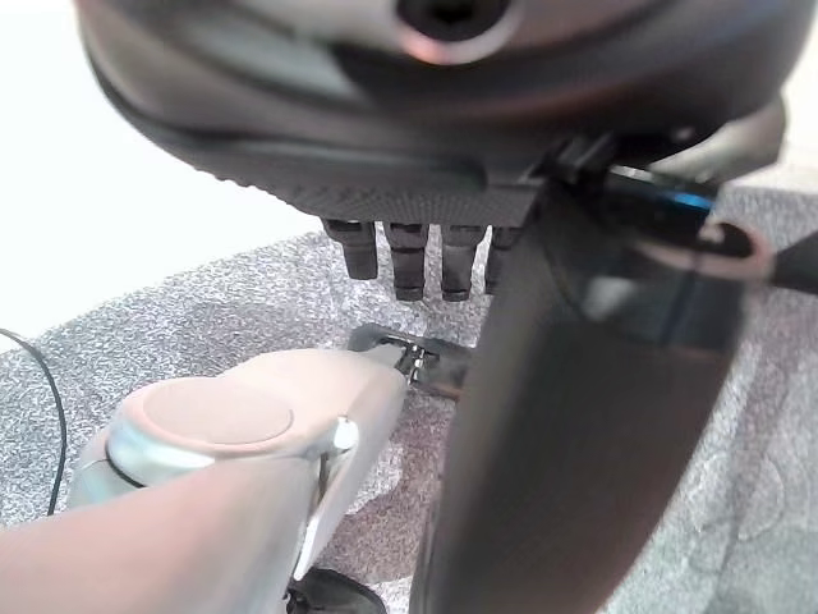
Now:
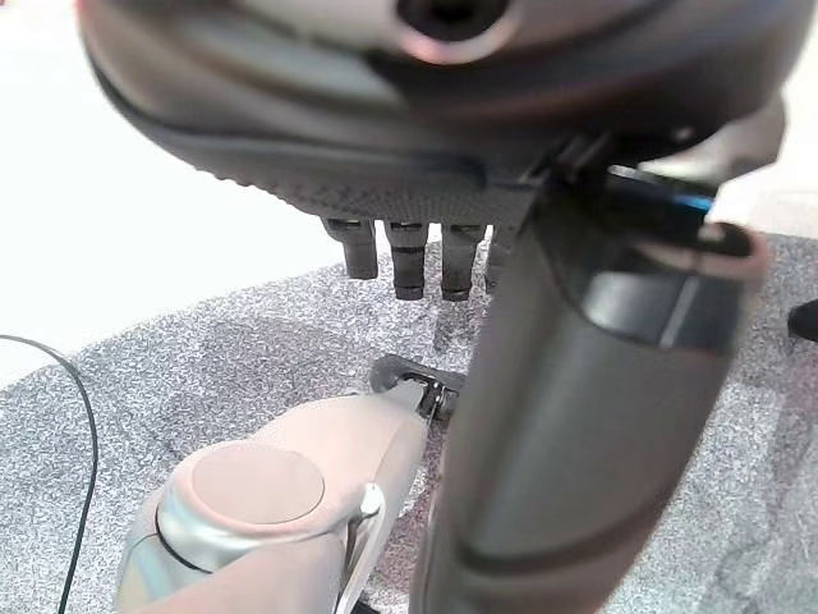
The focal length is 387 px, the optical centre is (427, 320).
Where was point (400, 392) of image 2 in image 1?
[378, 352]
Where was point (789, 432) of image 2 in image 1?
[767, 383]
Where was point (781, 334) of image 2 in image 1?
hidden
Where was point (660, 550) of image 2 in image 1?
hidden
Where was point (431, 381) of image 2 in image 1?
[409, 345]
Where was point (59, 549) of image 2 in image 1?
hidden
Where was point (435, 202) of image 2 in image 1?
on the gripper
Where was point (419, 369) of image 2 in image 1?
[398, 334]
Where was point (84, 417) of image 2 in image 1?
[51, 402]
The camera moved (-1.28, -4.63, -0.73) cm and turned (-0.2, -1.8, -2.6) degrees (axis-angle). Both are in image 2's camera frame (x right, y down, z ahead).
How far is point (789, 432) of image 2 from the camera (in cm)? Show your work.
Same point in image 1: (767, 383)
Lens distortion: small
Corrected for the turn = (767, 383) rotated by (0.2, 1.8, 2.6) degrees = (786, 399)
Shift in y = 399 - 432 = -33 px
Pixels from centre = 399 - 320 = 79 px
Depth = (focal length * move down - pixels from centre * move ahead) / shift = (387 * (-4.63) - 79 * (-0.73)) / (-33) = (-1791.81 - (-57.67)) / (-33) = -1734.14 / (-33) = 52.5 cm
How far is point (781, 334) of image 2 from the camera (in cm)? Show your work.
Same point in image 1: hidden, so can't triangulate
Estimated depth ~ 51.2 cm
